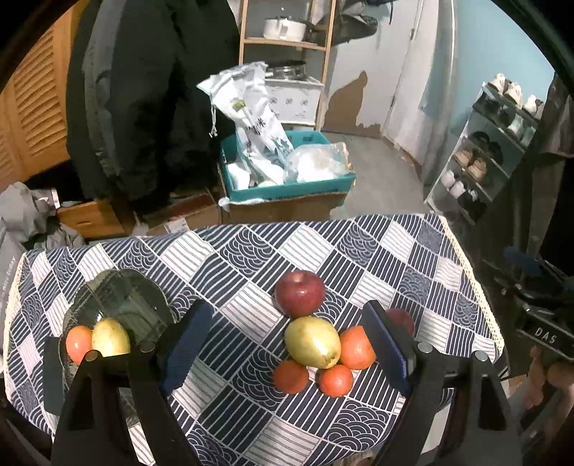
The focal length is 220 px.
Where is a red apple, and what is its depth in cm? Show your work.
Position in the image: (299, 293)
Endpoints: (275, 300), (324, 286)
Span in pixels = sqrt((324 - 275)**2 + (300 - 286)**2) = 51 px
Physical span ~ 7.0 cm
Depth = focal length * physical span / span in pixels = 220 * 7.0 / 51 = 30.2 cm
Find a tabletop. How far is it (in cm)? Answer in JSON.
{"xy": [233, 258], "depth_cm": 35.3}
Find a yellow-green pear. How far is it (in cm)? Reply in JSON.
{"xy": [312, 342], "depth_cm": 24.3}
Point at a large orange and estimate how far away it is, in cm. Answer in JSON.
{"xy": [356, 347], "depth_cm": 25.2}
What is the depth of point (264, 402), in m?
0.23
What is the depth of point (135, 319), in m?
0.28
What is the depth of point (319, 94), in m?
0.63
